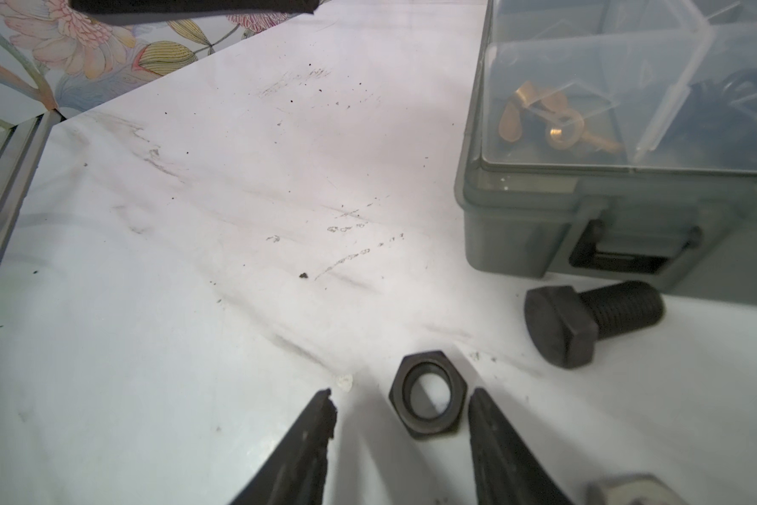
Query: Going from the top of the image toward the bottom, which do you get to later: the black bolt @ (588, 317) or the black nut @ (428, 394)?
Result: the black nut
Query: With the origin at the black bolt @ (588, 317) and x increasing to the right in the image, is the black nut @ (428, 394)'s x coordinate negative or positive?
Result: negative
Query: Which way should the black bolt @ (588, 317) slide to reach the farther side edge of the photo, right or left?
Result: left
